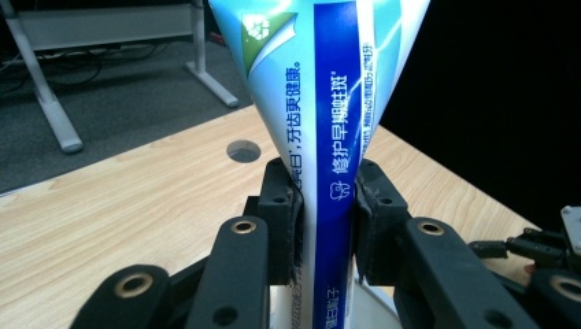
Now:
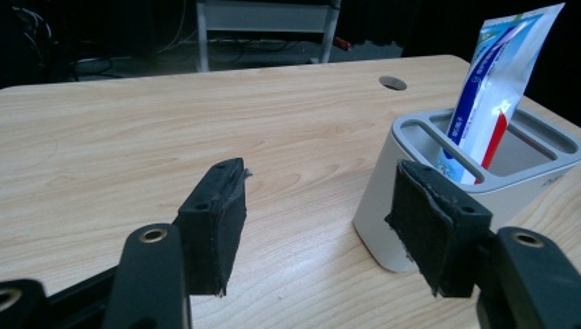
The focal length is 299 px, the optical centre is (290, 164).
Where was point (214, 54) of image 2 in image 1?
[61, 73]
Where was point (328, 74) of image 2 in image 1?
[158, 161]
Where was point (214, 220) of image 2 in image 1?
on the gripper
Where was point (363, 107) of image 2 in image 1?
[205, 209]
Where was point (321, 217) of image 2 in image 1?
out of view
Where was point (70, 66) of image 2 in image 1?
out of view
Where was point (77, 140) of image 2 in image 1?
out of view
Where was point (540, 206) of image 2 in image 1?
hidden
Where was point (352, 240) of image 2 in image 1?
out of view
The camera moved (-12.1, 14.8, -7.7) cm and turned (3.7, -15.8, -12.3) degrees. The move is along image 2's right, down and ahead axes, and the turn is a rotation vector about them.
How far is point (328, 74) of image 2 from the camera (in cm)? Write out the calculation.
In image 1: (158, 161)
Lens distortion: small
With the camera's turn undone = (158, 161) rotated by (-3.7, 15.8, 12.3) degrees = (249, 162)
Disparity in y = 162 − 74 = 88 px
Pixels from centre = 162 − 164 = -2 px
Depth = (focal length × move down − pixels from centre × move ahead) ÷ disparity = (299 × 14.8 − (-2) × (-7.7)) ÷ 88 = (4425.2 − 15.4) ÷ 88 = 4409.8 ÷ 88 = 50.1 cm
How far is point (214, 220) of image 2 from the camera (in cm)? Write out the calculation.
In image 1: it moves with the camera, so can't triangulate
Estimated depth ≈ 7.0 cm
